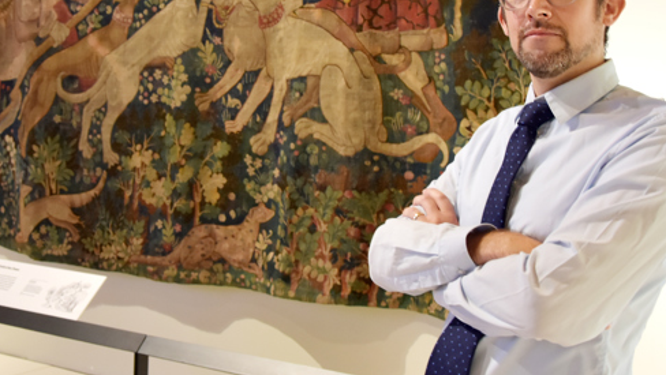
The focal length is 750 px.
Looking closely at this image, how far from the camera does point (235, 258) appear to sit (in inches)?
124

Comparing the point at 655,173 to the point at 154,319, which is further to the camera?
the point at 154,319

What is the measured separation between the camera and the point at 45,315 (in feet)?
8.01

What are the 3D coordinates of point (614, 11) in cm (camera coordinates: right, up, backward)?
(53, 33, -137)

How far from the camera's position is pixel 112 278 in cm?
361

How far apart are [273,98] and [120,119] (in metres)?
0.86

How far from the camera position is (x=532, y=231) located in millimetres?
1285

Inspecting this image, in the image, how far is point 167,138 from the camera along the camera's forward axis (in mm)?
3339

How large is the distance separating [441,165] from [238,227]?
950 mm

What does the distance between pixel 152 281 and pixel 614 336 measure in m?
2.58

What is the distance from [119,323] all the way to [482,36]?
7.04 ft

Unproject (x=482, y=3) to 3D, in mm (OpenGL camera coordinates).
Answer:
(519, 640, -2560)

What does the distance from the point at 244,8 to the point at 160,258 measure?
3.75 feet

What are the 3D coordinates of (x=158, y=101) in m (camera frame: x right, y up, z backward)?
(-0.77, 0.38, -3.37)

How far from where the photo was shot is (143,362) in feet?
7.22

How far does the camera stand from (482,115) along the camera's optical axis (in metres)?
2.57

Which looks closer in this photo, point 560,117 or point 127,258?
point 560,117

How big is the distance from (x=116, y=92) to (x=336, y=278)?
1420mm

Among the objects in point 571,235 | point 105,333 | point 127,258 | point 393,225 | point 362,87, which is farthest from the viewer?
point 127,258

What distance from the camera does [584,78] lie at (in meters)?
1.32

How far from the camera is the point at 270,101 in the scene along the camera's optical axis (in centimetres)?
304

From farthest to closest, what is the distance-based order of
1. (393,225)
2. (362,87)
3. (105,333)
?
1. (362,87)
2. (105,333)
3. (393,225)

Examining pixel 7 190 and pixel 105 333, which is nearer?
pixel 105 333
